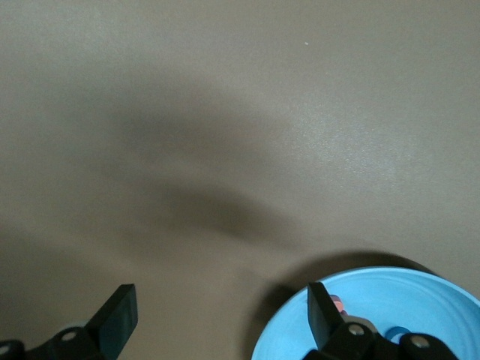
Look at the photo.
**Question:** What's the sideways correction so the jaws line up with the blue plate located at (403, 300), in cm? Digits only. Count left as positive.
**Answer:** -13.9

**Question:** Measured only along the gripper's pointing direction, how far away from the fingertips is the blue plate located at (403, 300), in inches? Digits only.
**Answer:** 2.2

